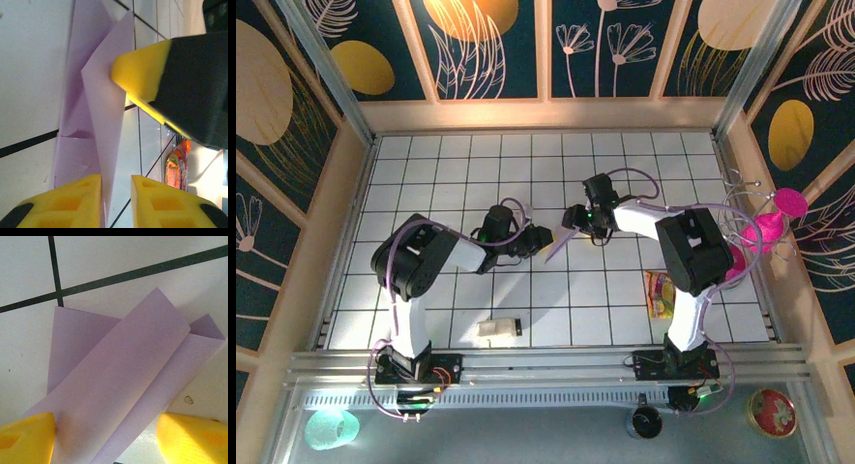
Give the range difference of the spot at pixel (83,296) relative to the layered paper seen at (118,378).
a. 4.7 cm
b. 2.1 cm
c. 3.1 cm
b
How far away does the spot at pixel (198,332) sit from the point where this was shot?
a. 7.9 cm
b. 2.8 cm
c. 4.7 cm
a
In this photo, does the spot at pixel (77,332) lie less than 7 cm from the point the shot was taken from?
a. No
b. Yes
a
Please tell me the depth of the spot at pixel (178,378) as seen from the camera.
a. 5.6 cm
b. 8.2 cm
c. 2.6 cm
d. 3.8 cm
b
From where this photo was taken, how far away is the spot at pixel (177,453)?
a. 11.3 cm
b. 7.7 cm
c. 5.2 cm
b
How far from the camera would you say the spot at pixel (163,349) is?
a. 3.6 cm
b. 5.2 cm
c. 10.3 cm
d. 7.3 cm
d
